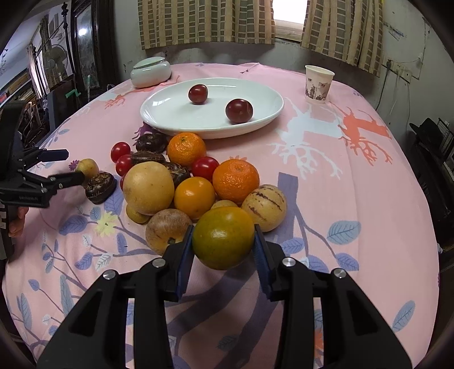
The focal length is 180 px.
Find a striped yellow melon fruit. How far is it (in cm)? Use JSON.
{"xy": [264, 207], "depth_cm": 13.1}
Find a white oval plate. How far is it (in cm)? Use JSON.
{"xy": [182, 113], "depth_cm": 29.3}
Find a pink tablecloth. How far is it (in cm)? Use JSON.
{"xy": [340, 199], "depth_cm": 16.8}
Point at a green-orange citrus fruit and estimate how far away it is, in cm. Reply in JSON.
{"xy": [223, 238], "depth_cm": 9.5}
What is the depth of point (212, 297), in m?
0.117
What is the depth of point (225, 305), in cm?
11.2
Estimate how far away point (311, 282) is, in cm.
6.1
